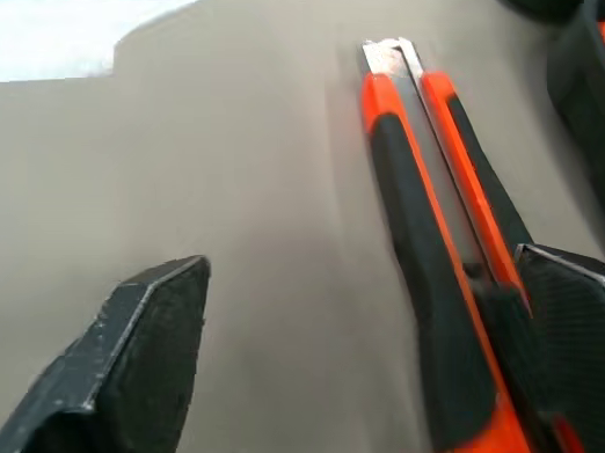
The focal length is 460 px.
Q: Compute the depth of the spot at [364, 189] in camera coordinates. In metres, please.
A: 0.132 metres.
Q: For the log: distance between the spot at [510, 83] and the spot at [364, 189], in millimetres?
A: 75 millimetres.
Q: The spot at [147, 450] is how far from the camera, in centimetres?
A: 6.6 centimetres.
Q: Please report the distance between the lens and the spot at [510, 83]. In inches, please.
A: 6.4 inches.
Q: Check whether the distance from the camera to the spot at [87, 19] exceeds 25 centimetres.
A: No.
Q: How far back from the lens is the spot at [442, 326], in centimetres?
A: 10.5 centimetres.
